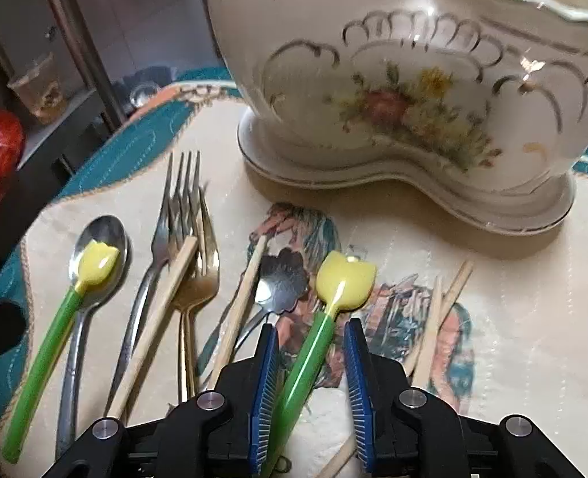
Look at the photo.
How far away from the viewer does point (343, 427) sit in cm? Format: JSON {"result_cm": 11.8}
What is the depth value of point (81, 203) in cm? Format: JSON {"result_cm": 20.4}
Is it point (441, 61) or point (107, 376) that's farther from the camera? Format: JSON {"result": "point (107, 376)"}
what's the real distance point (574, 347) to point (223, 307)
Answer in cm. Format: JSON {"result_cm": 16.2}
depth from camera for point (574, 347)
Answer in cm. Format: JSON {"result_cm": 11.4}
